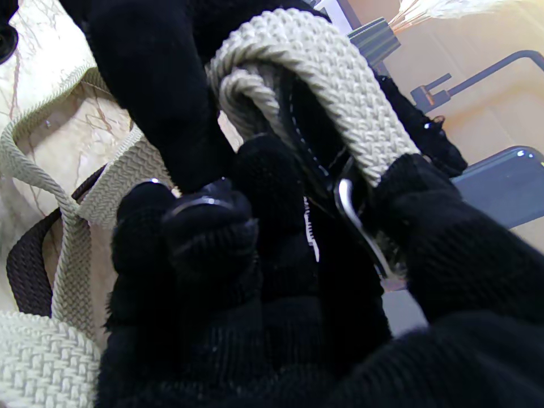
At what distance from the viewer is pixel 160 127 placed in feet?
0.297

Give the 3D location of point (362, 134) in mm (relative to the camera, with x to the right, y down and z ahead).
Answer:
(26, -20, 88)

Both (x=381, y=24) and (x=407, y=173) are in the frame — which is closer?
(x=407, y=173)

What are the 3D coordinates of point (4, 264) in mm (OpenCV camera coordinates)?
(-176, 40, 206)

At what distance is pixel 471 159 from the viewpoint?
37.1cm

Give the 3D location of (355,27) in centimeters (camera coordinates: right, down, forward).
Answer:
(15.2, -32.3, 55.9)

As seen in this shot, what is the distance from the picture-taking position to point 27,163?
205 millimetres

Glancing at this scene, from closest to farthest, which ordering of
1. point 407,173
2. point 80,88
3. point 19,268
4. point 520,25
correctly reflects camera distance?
point 407,173
point 19,268
point 80,88
point 520,25

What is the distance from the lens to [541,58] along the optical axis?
1.223ft

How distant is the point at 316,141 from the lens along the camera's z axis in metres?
0.097

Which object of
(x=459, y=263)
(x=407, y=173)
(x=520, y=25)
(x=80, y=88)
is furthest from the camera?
(x=520, y=25)

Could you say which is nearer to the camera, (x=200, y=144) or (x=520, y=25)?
(x=200, y=144)

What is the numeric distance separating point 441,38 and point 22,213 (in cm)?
55.0

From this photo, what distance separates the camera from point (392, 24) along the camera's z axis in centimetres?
51.2

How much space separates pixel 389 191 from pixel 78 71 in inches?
13.84

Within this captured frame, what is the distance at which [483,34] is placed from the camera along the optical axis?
42.2 centimetres

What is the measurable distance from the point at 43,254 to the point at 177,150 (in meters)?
0.188

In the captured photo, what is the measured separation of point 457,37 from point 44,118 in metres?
0.523

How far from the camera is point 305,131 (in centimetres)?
9.6

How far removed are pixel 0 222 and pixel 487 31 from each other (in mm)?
587

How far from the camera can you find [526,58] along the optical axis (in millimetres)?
382

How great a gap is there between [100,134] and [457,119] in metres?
0.430

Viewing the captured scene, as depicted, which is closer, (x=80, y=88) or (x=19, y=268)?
(x=19, y=268)
